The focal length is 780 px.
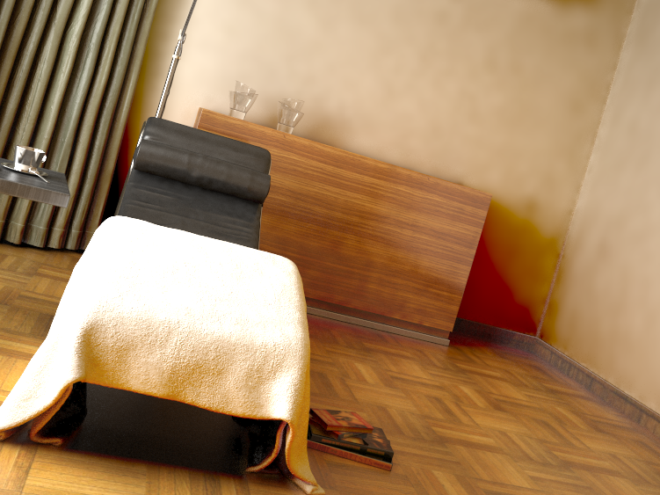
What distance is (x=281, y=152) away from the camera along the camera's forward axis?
13.3ft

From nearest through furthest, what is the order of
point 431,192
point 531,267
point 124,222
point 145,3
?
point 124,222 → point 145,3 → point 431,192 → point 531,267

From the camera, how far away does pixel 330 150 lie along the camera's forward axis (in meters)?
4.11

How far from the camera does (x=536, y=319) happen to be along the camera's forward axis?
5.04 meters

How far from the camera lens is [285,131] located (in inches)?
164

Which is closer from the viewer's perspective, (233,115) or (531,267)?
(233,115)

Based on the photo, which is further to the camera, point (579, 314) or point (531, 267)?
point (531, 267)

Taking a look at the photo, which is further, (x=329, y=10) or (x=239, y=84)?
(x=329, y=10)

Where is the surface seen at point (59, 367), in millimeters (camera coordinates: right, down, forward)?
(-639, 280, 1920)

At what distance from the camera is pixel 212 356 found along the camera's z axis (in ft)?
6.57

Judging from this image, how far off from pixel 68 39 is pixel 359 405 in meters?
2.21

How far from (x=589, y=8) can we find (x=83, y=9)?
304cm

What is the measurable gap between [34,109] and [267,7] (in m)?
1.41

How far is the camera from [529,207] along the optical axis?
489 centimetres

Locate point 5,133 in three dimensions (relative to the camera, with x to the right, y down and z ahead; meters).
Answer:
(-1.50, -0.53, 3.63)

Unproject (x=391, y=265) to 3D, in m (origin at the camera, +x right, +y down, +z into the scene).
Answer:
(0.34, 0.10, 4.30)

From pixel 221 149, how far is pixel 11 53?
1.05 metres

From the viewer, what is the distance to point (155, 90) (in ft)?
14.1

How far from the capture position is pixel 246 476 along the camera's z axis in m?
2.13

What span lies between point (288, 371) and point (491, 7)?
3293 mm

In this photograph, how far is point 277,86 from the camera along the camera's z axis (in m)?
4.42

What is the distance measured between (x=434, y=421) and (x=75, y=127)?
2.21 metres

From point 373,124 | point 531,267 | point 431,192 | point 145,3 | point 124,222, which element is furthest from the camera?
point 531,267
